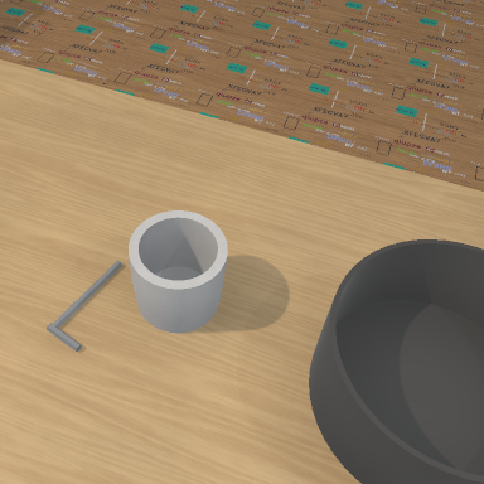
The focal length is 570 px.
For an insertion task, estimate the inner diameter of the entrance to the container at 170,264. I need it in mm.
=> 39
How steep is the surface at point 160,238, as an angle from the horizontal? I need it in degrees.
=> 89
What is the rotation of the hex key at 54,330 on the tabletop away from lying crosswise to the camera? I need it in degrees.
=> 57
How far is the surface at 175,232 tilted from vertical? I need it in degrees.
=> 1
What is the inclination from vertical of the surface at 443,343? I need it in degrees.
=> 90
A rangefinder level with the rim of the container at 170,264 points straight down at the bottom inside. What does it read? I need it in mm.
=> 41
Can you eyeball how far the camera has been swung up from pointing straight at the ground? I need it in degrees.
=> 39
